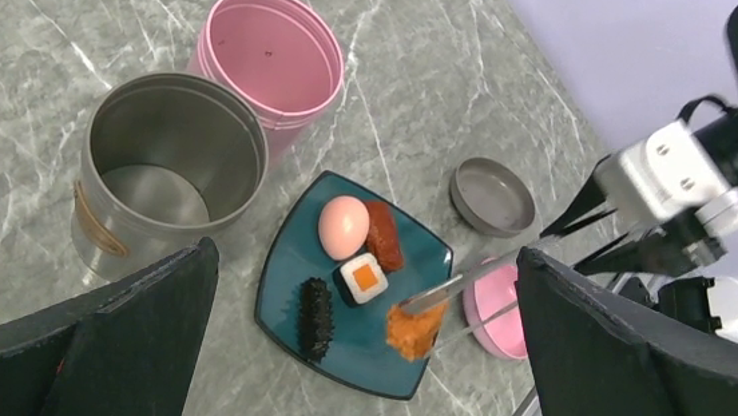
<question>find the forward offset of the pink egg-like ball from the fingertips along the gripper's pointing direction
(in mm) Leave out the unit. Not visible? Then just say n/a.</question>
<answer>201</answer>
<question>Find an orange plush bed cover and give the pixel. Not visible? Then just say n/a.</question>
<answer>n/a</answer>
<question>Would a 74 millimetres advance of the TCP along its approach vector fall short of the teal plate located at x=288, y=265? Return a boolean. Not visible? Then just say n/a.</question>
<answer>True.</answer>
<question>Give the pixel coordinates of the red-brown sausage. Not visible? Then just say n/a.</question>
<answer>x=384, y=234</answer>
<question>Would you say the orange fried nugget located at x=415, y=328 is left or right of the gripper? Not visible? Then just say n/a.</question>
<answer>right</answer>
